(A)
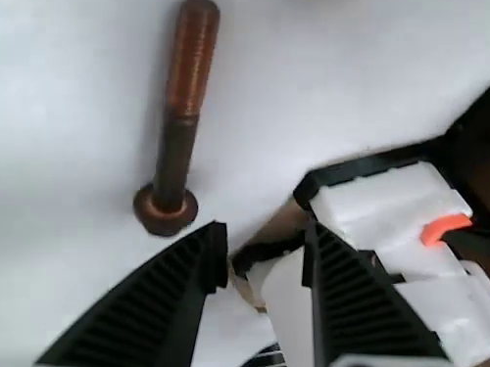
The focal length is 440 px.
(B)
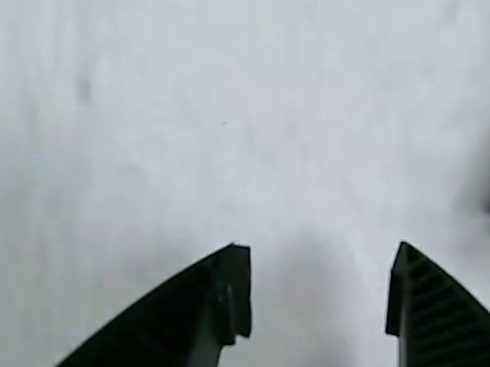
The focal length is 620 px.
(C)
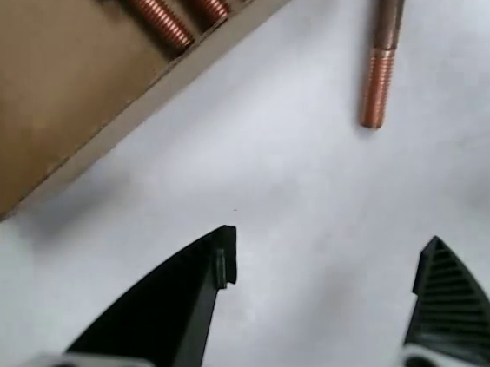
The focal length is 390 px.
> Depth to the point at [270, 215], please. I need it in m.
0.174
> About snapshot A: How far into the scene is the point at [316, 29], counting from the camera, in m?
0.123
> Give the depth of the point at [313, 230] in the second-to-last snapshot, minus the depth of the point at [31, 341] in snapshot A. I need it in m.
-0.045
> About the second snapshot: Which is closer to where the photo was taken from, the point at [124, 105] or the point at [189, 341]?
point at [189, 341]
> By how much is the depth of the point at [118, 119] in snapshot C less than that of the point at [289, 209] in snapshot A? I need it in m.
0.071
